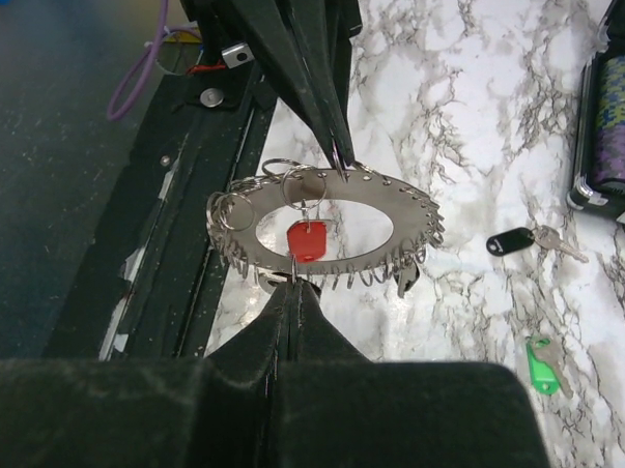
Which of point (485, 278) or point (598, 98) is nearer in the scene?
point (485, 278)

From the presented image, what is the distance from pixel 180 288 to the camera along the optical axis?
40.2 centimetres

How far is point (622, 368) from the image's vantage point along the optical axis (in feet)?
1.139

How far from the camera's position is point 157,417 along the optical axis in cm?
3.2

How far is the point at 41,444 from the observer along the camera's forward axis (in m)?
0.030

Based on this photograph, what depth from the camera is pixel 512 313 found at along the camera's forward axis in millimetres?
373

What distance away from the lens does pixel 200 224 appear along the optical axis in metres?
0.431

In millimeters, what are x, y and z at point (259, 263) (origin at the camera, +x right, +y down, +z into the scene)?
(-24, 13, 183)

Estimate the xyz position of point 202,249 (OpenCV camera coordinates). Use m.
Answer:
(-0.113, 0.016, 0.420)

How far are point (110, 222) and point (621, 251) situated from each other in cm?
52.3

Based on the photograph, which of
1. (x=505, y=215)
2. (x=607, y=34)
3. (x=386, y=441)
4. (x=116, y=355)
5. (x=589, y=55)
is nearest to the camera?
(x=386, y=441)

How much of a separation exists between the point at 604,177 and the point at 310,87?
0.344 metres

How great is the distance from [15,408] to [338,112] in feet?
0.559

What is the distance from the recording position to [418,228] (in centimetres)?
19.6

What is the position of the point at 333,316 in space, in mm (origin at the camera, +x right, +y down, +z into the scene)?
(19, 77, 381)

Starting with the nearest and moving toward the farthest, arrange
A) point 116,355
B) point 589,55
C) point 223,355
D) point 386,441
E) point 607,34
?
point 386,441
point 223,355
point 116,355
point 607,34
point 589,55

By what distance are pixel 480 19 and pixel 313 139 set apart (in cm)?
29.9

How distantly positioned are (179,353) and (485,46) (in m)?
0.519

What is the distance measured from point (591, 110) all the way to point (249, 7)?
41.9cm

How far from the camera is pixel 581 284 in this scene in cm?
38.1

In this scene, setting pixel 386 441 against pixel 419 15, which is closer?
pixel 386 441

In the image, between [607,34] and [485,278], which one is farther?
[607,34]

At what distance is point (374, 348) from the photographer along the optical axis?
366 mm
